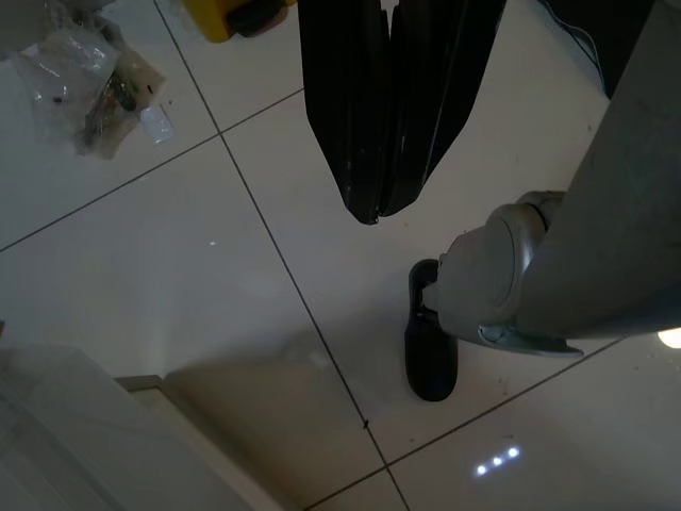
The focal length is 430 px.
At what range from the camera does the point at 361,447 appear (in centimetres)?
61.3

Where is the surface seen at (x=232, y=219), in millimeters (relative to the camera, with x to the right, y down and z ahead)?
(-166, -47, 661)

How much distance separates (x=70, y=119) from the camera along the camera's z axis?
2.142 feet

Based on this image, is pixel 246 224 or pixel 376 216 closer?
pixel 376 216

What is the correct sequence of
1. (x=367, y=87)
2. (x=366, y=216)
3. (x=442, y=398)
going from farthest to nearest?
1. (x=442, y=398)
2. (x=366, y=216)
3. (x=367, y=87)

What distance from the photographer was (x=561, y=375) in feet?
1.99

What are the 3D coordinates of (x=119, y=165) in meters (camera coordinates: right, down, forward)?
(-0.343, -0.132, 0.667)

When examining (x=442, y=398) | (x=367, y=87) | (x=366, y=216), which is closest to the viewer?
(x=367, y=87)

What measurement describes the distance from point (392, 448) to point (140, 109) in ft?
2.10

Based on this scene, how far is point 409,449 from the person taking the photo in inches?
23.88

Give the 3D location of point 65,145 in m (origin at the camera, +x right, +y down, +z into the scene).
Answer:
(-0.424, -0.162, 0.661)

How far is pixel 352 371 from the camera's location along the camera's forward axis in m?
0.62

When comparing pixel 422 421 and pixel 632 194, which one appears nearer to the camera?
pixel 632 194

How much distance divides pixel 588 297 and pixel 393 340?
50.4 cm

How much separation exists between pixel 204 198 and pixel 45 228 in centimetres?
24.8

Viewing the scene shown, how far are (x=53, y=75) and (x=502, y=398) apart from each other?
79.5cm

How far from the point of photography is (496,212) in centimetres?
26.2

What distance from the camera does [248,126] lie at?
26.73 inches

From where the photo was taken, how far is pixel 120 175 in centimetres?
66.6

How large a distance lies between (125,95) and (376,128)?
72.3 cm

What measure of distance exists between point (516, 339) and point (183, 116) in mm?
612

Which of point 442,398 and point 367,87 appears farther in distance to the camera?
point 442,398

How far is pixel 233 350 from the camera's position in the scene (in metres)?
0.63
